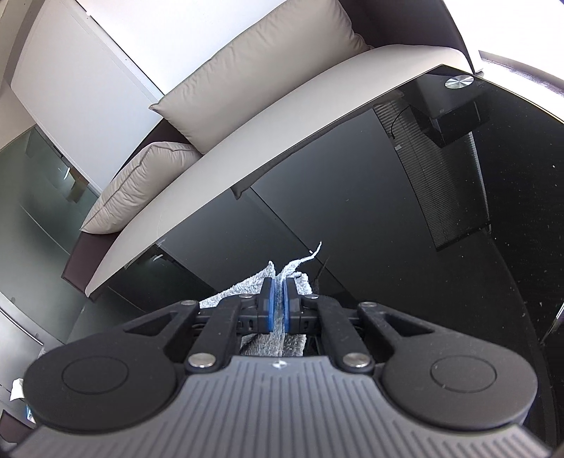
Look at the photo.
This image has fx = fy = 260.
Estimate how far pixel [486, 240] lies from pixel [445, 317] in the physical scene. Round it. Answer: 2 inches
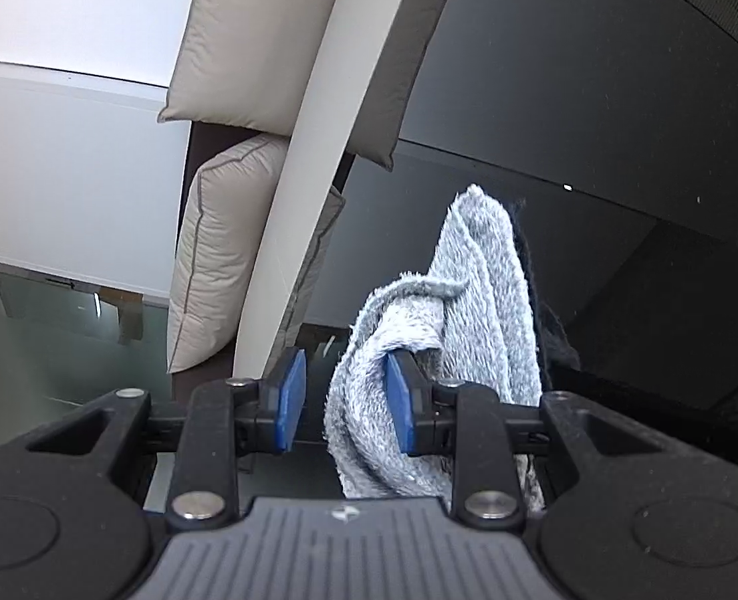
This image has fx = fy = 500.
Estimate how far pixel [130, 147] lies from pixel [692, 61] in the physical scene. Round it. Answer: 86 inches
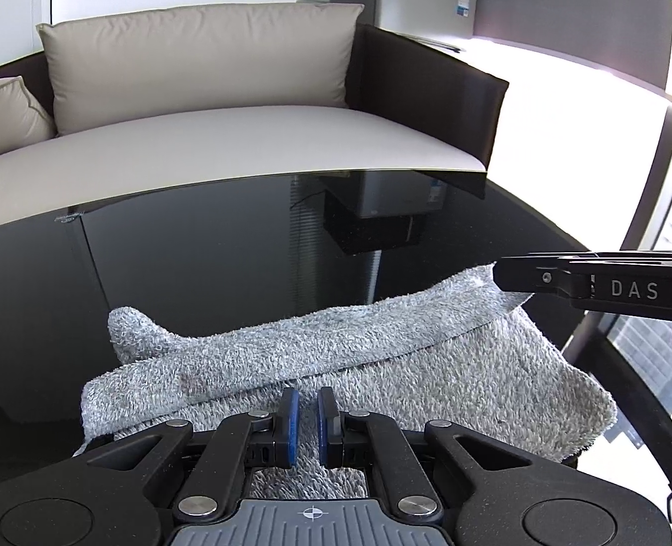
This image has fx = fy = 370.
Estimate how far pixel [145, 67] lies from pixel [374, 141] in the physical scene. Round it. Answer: 26 inches
